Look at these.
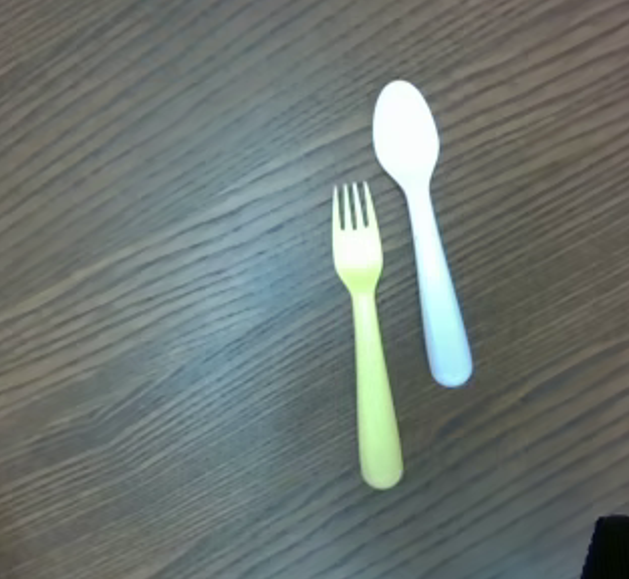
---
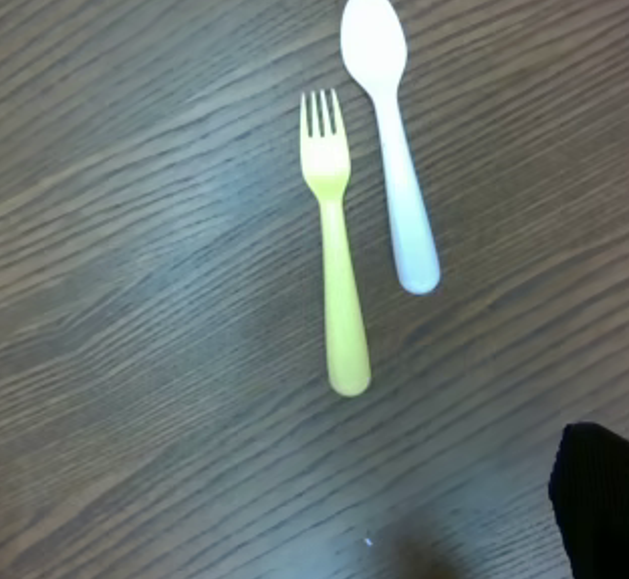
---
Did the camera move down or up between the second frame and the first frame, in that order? up
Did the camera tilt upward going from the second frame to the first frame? yes
